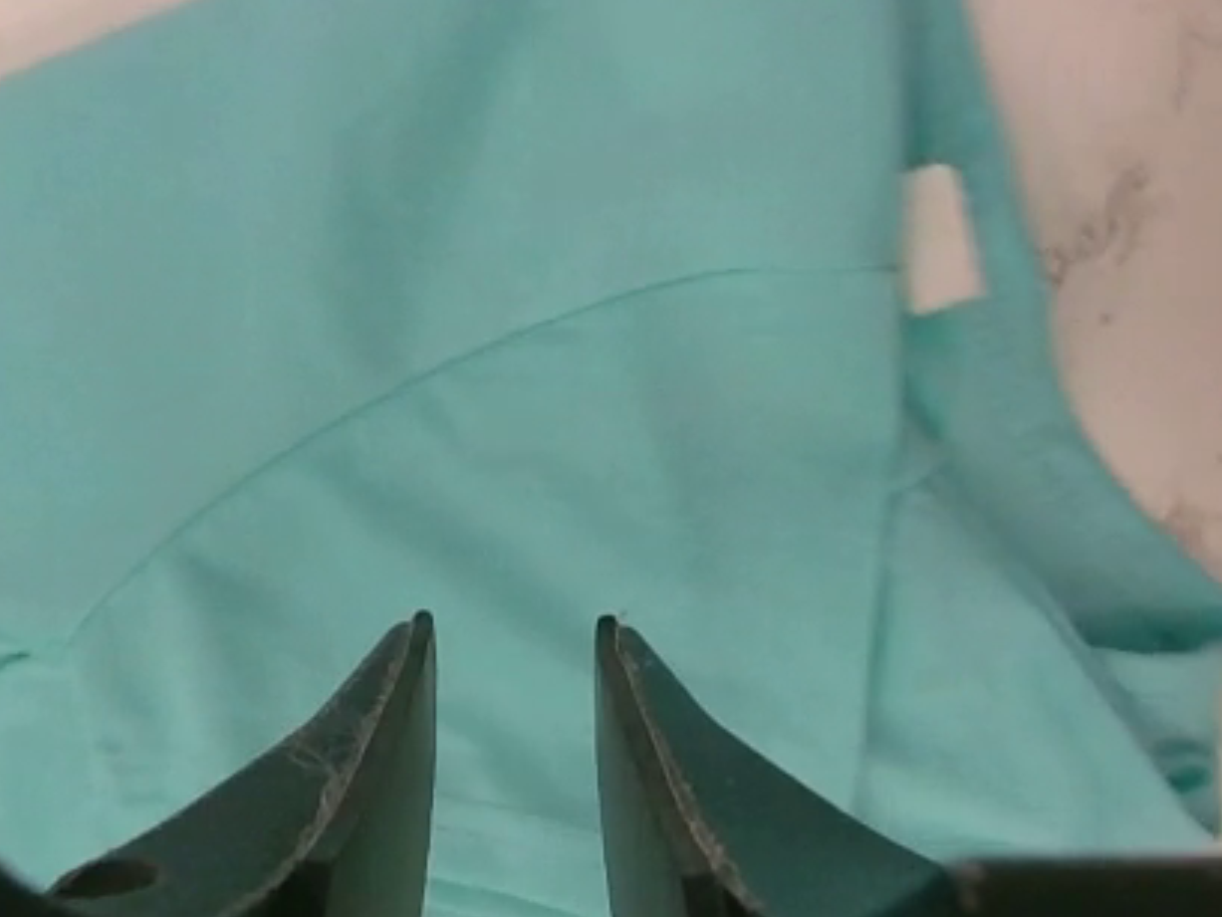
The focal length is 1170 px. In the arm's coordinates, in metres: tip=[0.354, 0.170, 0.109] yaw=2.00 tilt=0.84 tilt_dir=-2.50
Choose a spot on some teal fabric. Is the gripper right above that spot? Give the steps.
Teal fabric: at (443, 270)
Going straight down, the gripper lands at: (622, 567)
Offset right in the picture ≈ -0.037 m
Offset up in the picture ≈ 0.062 m
Picture right, in the arm's axes = (cos(yaw), sin(yaw)) = (cos(2.00), sin(2.00)) = (-0.416, 0.909)
Picture up, in the arm's axes = (-sin(yaw), cos(yaw)) = (-0.909, -0.416)
Move = offset right × picture right + offset up × picture up = -0.037 × (-0.416, 0.909) + 0.062 × (-0.909, -0.416) = (-0.041, -0.059) m
Goal = tip + move = (0.354, 0.170) + (-0.041, -0.059) = (0.313, 0.111) m
Distance to move = √((-0.041)² + (-0.059)²) = 0.072 m
Lined up (within 0.02 m)? 0.072 ≥ 0.02, so no
